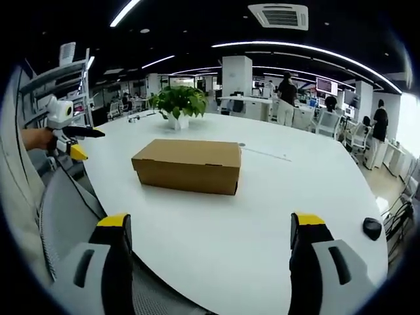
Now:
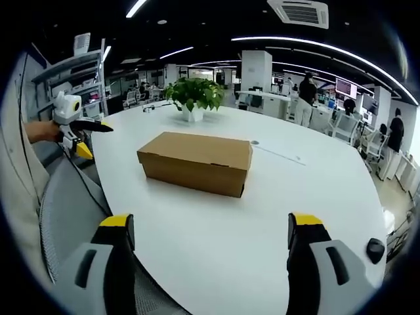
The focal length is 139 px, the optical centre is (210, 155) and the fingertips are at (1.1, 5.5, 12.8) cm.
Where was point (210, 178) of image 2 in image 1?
[204, 179]
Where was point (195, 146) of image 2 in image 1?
[188, 149]
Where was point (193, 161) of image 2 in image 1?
[187, 163]
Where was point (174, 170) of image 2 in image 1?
[169, 174]
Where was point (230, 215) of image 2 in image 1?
[225, 213]
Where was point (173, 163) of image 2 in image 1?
[167, 167]
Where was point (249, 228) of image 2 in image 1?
[247, 222]
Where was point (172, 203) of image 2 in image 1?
[170, 206]
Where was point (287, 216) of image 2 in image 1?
[290, 216]
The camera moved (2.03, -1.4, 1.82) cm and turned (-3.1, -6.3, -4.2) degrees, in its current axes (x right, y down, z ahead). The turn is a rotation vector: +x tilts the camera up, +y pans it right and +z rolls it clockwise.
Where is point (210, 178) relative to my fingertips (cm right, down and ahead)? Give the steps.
In image 1: (204, 179)
Lens distortion: small
With the camera's turn undone = (204, 179) rotated by (3.1, 6.3, 4.2) degrees = (218, 171)
Parallax in x = 218 - 210 = 8 px, too small to triangulate
Estimated depth ≈ 32.3 cm
Right of the camera ≈ 0.0 cm
Down from the camera ≈ 5.5 cm
From the fingertips = (right, down, depth) - fingertips = (0.0, 5.5, 32.3) - (1.1, 5.5, 12.8) = (-1.1, 0.0, 19.5) cm
If I closed now, would that point be between the fingertips? no
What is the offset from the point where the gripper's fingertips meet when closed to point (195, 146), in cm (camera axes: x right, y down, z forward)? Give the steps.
In image 1: (188, 149)
Lens distortion: small
With the camera's turn undone = (188, 149) rotated by (3.1, 6.3, 4.2) degrees = (204, 141)
Parallax in x = 204 - 195 = 9 px, too small to triangulate
Estimated depth ≈ 37.5 cm
Right of the camera = (x - centre x) · depth / focal length = (195 - 210) · 37.5 / 139 = -4.0 cm
Down from the camera = (y - centre y) · depth / focal length = (146 - 155) · 37.5 / 139 = -2.4 cm
From the fingertips = (right, down, depth) - fingertips = (-4.0, -2.4, 37.5) - (1.1, 5.5, 12.8) = (-5.1, -7.9, 24.7) cm
If I closed now, would that point be between the fingertips? no
